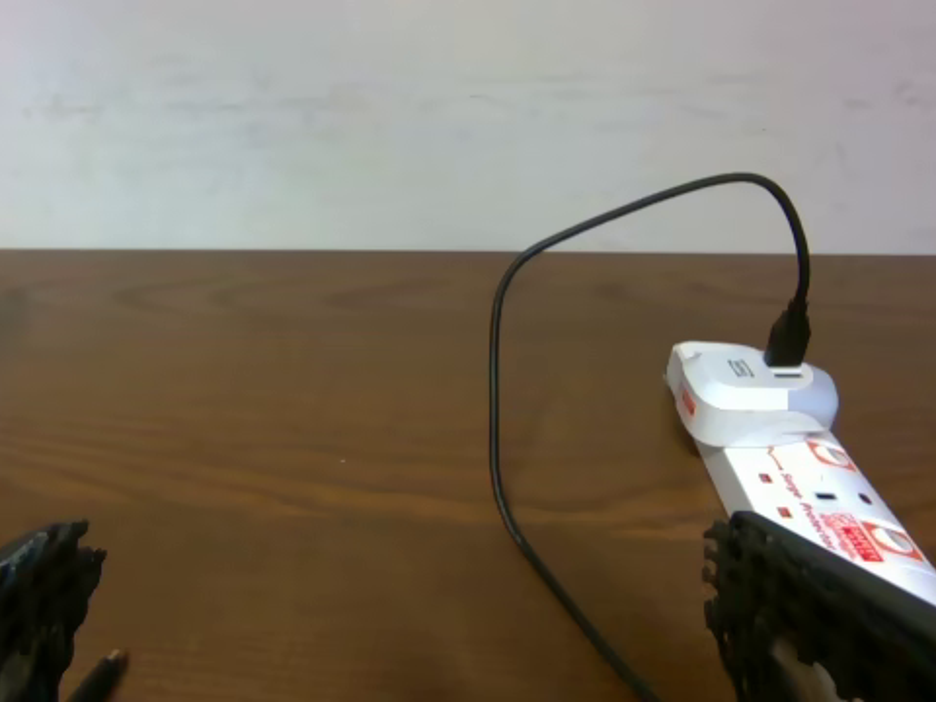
L/R of the white adapter at <757, 410> w.r.t. gripper:
Right
forward distance from the jaw tips along the approach axis to the white adapter at <757, 410>:
19.7 cm
